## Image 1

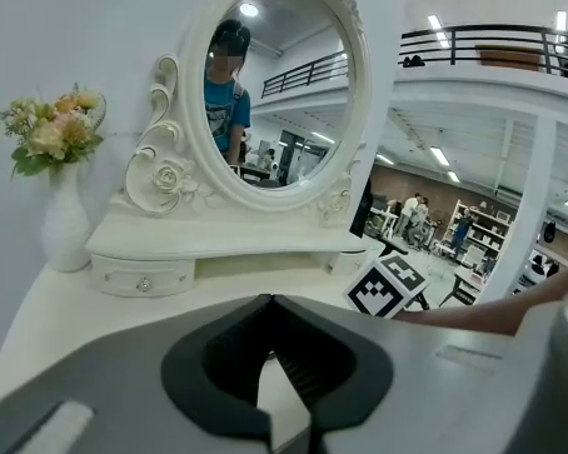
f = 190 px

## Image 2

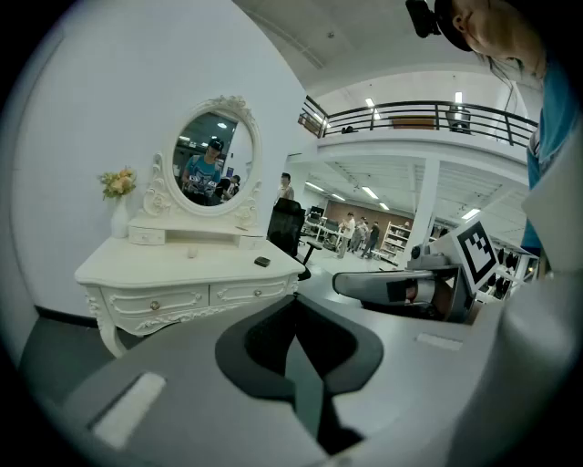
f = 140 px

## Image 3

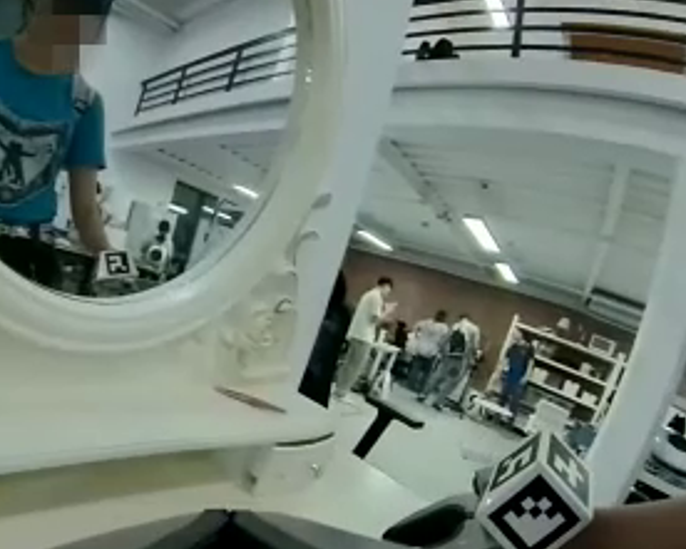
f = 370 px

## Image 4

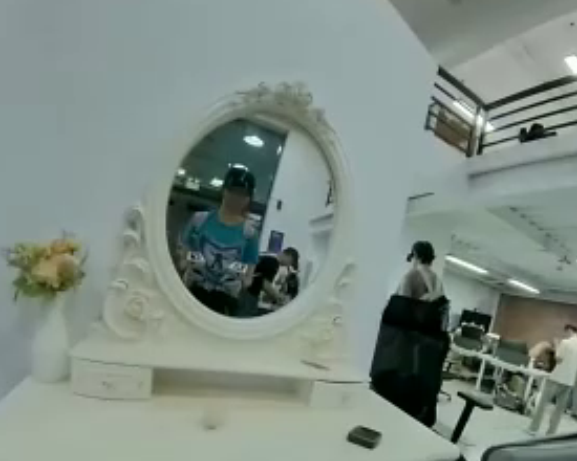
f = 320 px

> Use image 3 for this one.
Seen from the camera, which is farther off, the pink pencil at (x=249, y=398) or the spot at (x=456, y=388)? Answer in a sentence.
It's the spot at (x=456, y=388).
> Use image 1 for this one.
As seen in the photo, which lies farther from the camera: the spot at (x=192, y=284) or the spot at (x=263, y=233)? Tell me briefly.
The spot at (x=263, y=233), by depth.
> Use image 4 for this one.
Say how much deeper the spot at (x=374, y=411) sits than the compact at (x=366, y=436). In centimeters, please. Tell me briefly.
Close to 19.7 cm.
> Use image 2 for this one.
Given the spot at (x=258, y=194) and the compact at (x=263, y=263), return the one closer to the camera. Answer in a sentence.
The compact at (x=263, y=263) is closer to the camera.
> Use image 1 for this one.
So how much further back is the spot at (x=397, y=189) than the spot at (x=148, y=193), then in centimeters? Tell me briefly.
Estimated 398.8 cm.
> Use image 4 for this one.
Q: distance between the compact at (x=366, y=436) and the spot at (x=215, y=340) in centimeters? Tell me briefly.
Roughly 46.2 cm in a straight line.
